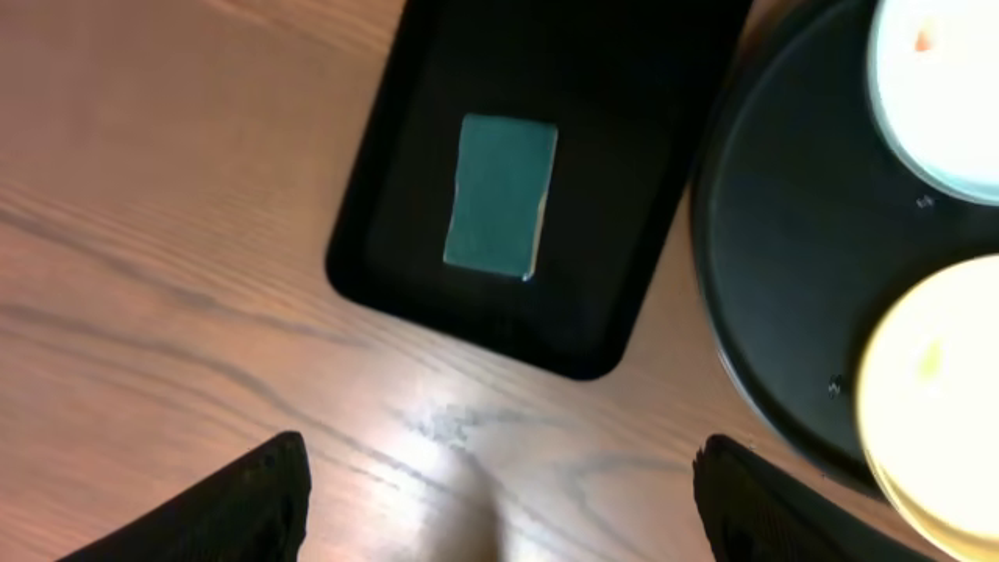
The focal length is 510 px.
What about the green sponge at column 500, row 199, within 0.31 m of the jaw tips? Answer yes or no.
Yes.
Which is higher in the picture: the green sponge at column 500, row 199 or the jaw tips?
The green sponge at column 500, row 199.
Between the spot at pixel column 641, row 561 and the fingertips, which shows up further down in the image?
The spot at pixel column 641, row 561.
